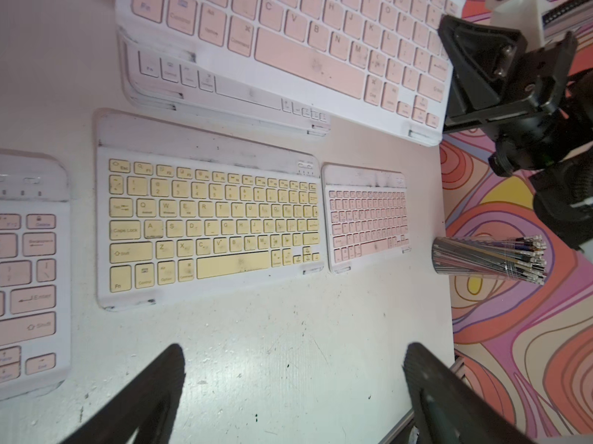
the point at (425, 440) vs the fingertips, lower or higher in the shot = lower
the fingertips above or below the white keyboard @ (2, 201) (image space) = below
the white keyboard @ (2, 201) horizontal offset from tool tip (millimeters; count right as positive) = -189
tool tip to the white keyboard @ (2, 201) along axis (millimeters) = 86
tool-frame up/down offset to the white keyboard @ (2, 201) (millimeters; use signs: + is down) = -25
